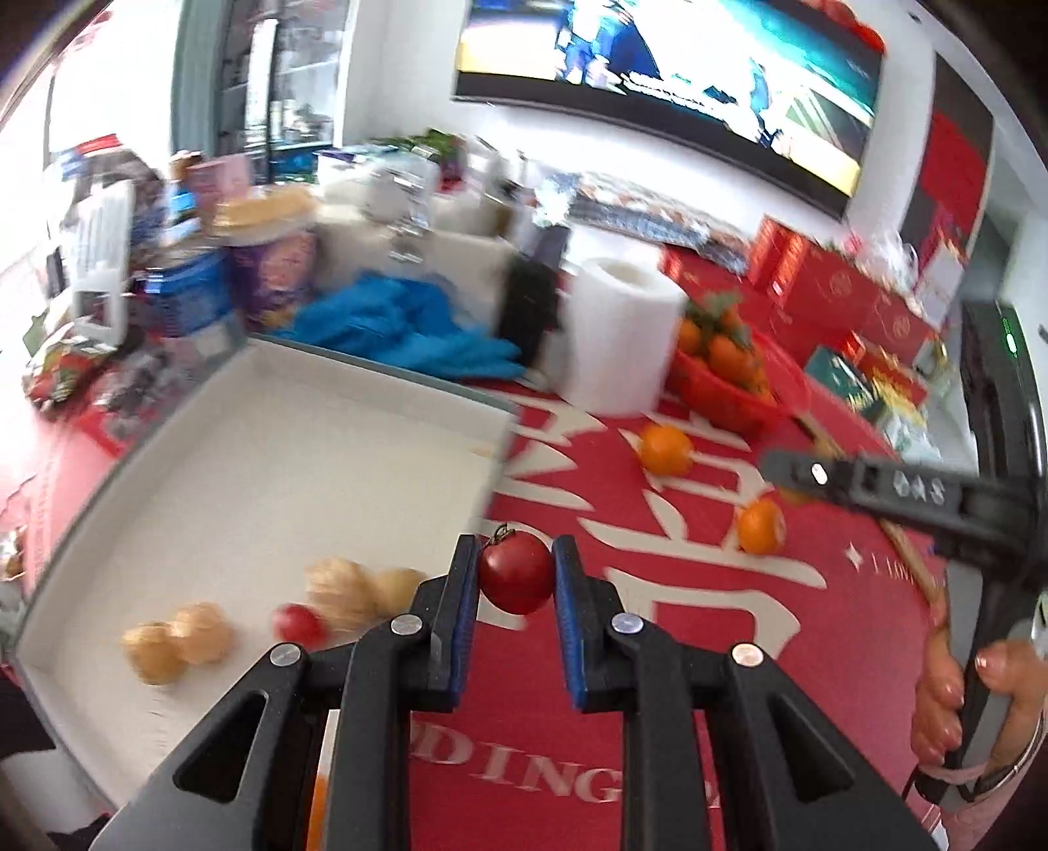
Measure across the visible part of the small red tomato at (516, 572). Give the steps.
Actual size ≈ 2.6 cm
Edge pixels: (516, 527), (516, 615)
Size in the image = 615 − 527 = 88 px
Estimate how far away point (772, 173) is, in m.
1.185
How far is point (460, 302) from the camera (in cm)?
28.3
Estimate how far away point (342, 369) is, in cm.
24.4
